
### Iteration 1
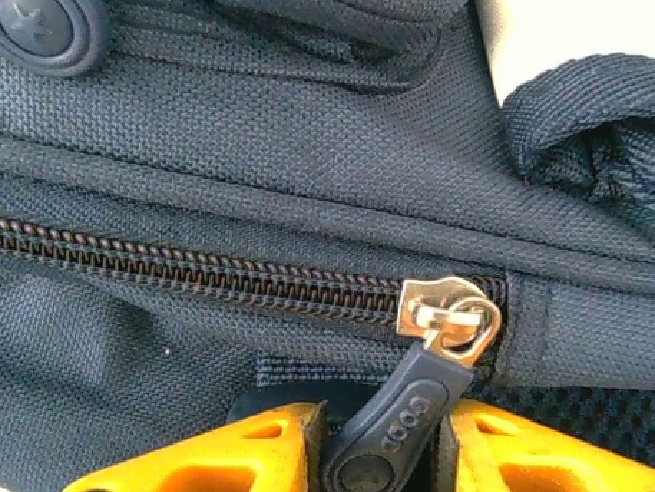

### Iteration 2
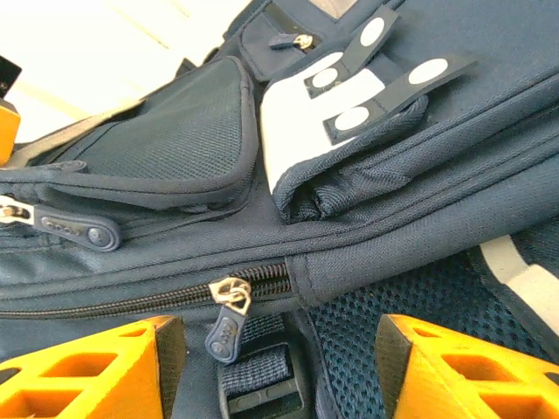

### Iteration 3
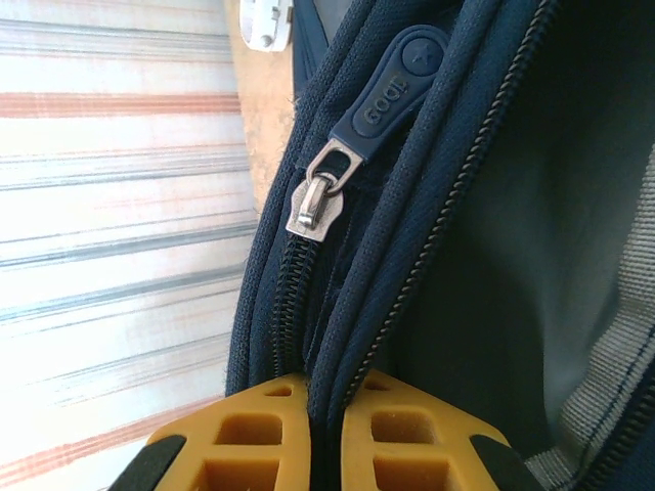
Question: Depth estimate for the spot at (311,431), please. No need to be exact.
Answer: ~67 millimeters

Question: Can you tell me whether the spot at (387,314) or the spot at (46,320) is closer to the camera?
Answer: the spot at (387,314)

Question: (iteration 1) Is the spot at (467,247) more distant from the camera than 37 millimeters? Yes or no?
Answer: yes

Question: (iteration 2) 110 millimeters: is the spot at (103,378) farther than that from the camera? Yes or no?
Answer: no

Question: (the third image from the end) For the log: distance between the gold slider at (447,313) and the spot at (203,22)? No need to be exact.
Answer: ~53 millimeters

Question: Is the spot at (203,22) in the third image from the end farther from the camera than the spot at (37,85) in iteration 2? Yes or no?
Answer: no

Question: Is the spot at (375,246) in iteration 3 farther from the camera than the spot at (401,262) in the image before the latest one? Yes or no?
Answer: no

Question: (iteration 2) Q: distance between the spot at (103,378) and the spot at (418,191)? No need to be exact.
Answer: ~102 millimeters

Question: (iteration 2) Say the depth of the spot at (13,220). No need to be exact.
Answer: ~120 millimeters

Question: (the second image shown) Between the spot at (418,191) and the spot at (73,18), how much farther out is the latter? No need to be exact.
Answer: ~485 millimeters

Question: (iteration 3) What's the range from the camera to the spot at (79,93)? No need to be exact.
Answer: ~606 millimeters

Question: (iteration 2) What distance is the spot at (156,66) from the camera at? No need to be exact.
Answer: ~700 millimeters

